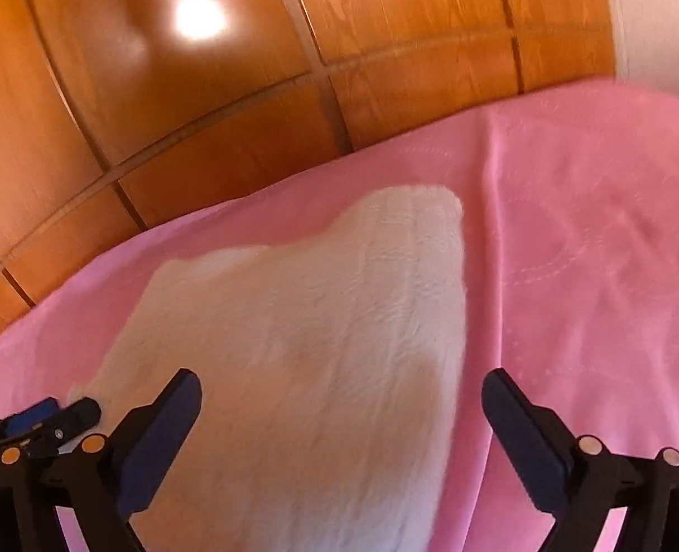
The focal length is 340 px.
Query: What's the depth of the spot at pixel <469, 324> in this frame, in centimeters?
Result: The camera is separated from the spot at pixel <469, 324> by 19.0 centimeters.
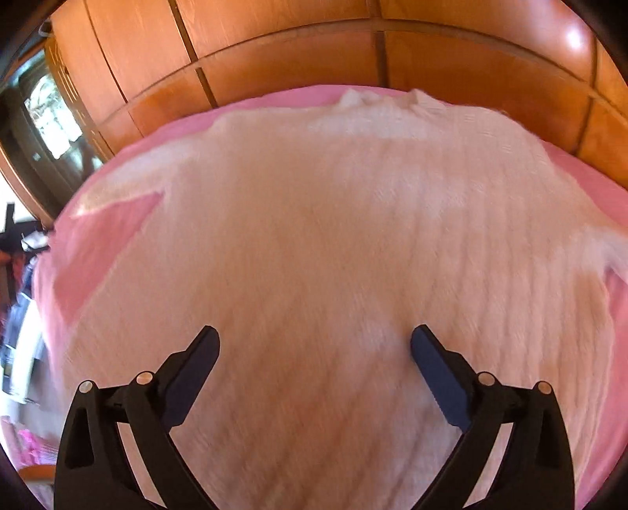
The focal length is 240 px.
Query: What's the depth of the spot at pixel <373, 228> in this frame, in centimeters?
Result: The camera is separated from the spot at pixel <373, 228> by 15.3 centimeters.
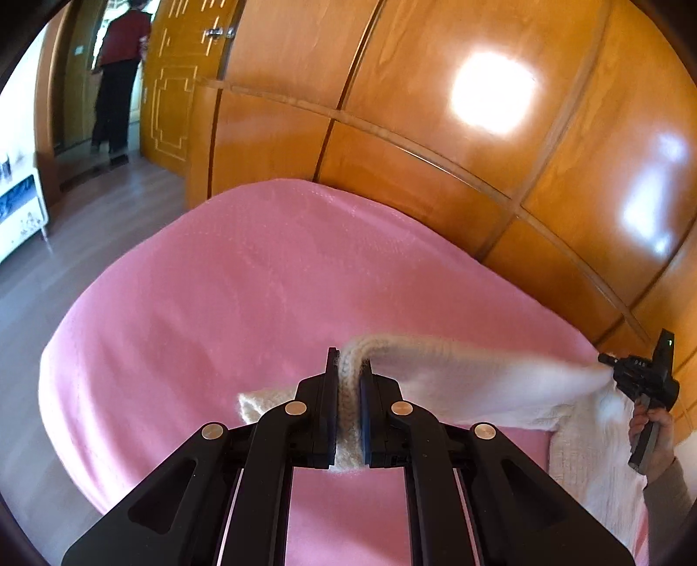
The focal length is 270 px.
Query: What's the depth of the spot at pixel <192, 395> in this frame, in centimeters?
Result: The camera is separated from the spot at pixel <192, 395> by 16.3 centimeters.
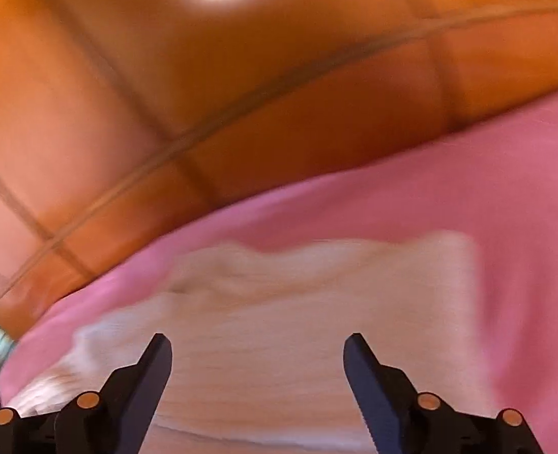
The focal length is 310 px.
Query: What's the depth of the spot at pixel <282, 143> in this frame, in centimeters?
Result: The camera is separated from the spot at pixel <282, 143> by 41.5 centimeters.
